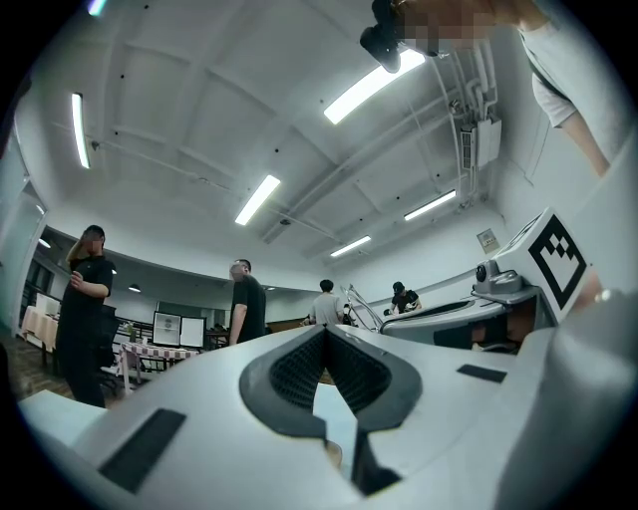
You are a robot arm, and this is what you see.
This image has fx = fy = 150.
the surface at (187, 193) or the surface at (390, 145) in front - The surface at (390, 145).
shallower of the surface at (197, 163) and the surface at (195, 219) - The surface at (197, 163).
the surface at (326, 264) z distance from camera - 17.8 feet.
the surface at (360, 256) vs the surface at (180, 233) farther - The surface at (360, 256).
